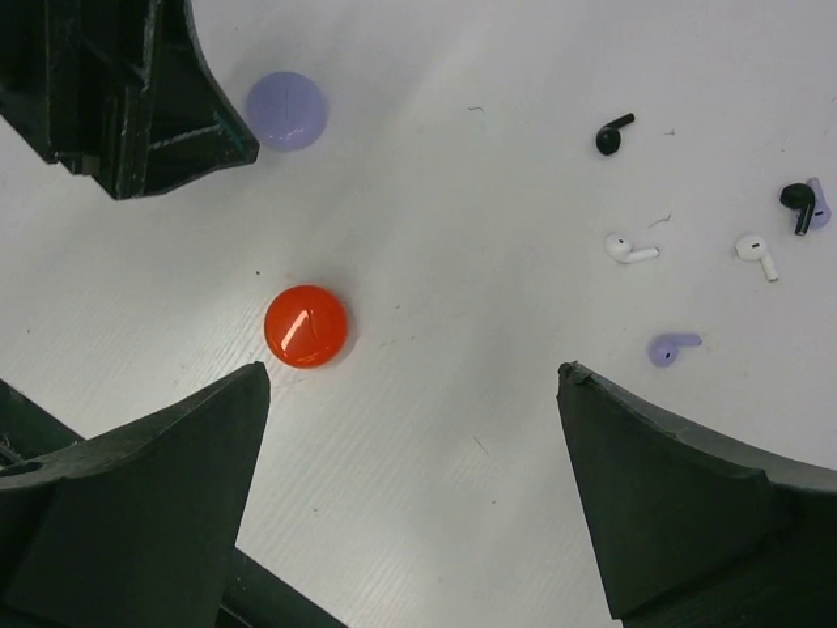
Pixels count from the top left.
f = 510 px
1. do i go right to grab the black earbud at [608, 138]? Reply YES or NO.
YES
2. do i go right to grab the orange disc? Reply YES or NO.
NO
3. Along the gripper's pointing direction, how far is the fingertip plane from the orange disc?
103 mm in the pointing direction.
